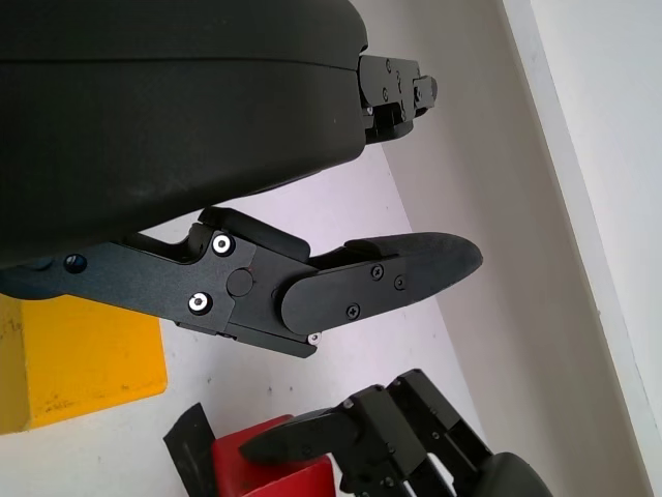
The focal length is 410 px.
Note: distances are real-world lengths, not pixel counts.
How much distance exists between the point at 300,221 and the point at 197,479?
0.232 meters

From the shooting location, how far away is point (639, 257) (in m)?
0.574

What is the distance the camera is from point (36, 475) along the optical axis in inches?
5.97

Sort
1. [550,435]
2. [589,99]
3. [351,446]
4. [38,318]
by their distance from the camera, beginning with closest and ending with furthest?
1. [38,318]
2. [351,446]
3. [589,99]
4. [550,435]

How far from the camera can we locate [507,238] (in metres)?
0.611

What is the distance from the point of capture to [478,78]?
564 mm

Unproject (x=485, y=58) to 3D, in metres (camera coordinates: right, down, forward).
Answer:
(0.212, -0.256, 0.554)

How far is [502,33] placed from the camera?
53.9 centimetres

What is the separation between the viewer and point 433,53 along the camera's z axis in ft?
1.886

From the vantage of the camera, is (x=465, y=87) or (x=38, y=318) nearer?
(x=38, y=318)

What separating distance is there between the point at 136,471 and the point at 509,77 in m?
0.596

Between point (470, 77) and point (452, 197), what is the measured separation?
172 millimetres

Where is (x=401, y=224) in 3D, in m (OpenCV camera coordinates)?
(0.109, -0.032, 0.631)

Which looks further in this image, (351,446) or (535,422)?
(535,422)

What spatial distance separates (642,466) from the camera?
25.17 inches

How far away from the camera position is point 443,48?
569 mm

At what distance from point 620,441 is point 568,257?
31.8 centimetres

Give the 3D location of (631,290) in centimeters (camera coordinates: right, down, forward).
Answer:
(44.0, 6.7, 59.0)

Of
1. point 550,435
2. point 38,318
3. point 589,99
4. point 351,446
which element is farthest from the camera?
point 550,435

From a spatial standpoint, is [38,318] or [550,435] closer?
[38,318]

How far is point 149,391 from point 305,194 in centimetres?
28.0

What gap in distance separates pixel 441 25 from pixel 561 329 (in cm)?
48.4

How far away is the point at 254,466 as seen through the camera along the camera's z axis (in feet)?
0.703
